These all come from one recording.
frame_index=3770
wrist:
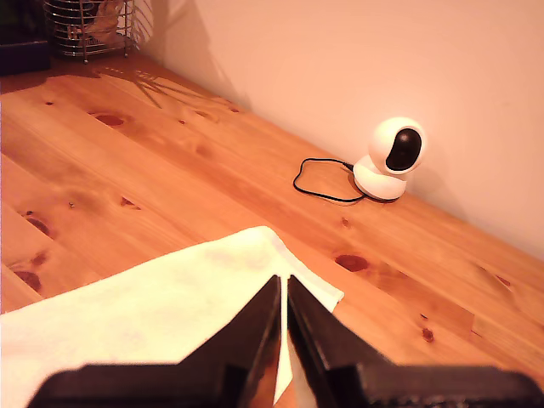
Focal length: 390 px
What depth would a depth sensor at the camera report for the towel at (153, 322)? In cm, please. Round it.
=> 35 cm.
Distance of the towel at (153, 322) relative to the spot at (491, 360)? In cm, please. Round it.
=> 34 cm.
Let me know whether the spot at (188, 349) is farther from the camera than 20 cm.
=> Yes.
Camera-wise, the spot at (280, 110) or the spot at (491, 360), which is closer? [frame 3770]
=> The spot at (491, 360).
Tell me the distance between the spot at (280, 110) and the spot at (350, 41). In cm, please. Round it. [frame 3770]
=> 17 cm.
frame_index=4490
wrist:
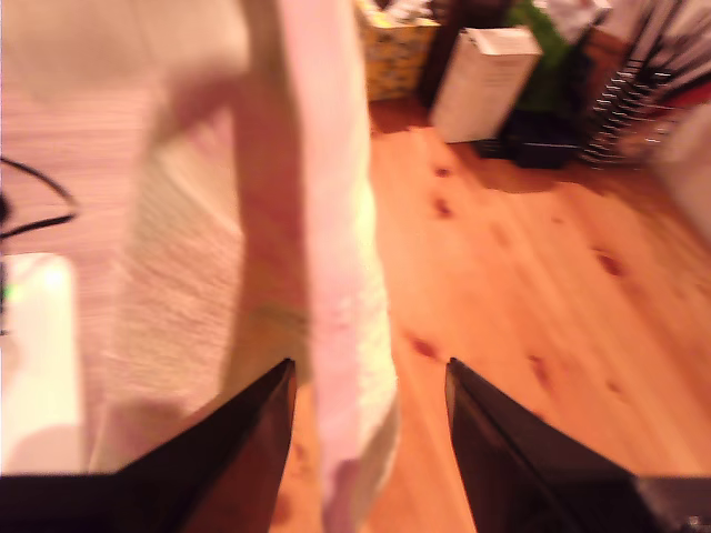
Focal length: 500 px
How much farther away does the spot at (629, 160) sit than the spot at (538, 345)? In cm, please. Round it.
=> 25 cm.
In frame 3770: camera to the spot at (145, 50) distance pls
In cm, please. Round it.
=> 79 cm.
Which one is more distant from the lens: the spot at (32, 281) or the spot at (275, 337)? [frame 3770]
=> The spot at (32, 281).
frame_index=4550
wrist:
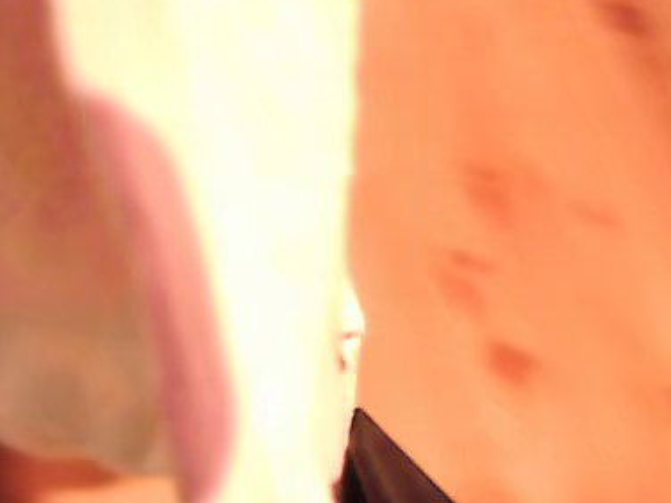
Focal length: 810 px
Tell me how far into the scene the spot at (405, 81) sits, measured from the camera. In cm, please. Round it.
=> 55 cm.
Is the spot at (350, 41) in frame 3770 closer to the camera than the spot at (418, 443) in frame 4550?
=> No.
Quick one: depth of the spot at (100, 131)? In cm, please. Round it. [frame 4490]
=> 61 cm.
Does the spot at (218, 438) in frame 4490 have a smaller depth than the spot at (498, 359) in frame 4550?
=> Yes.
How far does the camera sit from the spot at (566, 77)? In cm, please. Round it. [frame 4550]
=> 61 cm.
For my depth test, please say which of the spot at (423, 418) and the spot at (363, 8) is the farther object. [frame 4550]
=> The spot at (363, 8).
